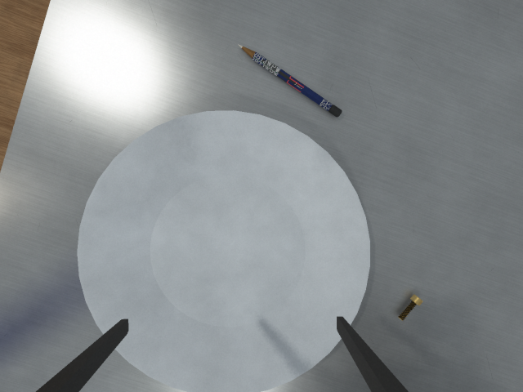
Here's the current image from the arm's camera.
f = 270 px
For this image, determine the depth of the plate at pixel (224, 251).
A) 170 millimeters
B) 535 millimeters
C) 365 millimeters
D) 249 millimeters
D)
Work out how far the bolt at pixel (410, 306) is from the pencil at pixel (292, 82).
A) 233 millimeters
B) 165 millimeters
A)
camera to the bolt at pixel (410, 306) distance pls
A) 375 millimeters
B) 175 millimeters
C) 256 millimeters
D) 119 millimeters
C)
